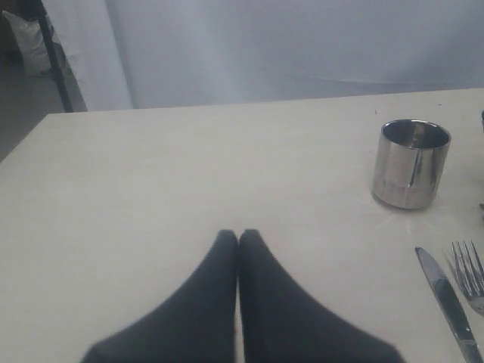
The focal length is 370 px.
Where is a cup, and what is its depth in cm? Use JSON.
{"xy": [405, 138], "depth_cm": 42.7}
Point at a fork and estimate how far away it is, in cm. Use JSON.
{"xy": [467, 266], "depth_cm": 33.6}
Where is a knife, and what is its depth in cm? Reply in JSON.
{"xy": [441, 286], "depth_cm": 32.0}
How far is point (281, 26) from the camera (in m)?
0.811
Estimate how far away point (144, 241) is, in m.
0.395
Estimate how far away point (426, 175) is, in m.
0.379
